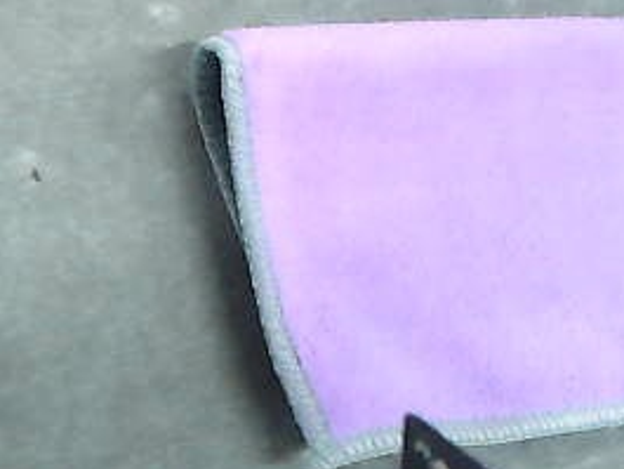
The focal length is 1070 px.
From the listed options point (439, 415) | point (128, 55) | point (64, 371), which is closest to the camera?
point (64, 371)

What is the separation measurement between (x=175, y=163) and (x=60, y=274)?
4.9cm

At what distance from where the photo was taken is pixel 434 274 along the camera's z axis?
12.09 inches

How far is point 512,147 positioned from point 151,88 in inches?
4.36

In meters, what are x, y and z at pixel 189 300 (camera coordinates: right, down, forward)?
(-0.033, 0.018, 0.287)

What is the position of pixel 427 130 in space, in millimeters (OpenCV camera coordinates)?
(34, -31, 321)

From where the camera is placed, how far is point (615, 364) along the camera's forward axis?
0.324 metres

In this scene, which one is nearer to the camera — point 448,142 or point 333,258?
point 333,258

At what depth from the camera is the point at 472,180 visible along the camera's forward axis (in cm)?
32.4

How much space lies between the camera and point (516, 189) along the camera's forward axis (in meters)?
0.330

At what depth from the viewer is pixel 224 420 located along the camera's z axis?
27.8 centimetres

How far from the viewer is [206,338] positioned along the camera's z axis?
0.285 metres

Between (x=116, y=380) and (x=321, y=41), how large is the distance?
0.373ft

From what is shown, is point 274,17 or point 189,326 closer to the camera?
point 189,326

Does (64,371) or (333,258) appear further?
(333,258)

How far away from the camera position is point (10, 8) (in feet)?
0.986

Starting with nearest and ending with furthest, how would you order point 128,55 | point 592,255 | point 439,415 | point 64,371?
point 64,371 < point 439,415 < point 128,55 < point 592,255

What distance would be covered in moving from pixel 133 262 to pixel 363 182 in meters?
0.070

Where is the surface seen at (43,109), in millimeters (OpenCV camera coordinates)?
(-75, -35, 292)

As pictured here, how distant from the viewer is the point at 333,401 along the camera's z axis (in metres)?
0.275

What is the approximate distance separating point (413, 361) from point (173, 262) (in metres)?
0.069

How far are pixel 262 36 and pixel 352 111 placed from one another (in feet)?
0.111

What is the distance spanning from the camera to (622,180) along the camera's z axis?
1.152ft
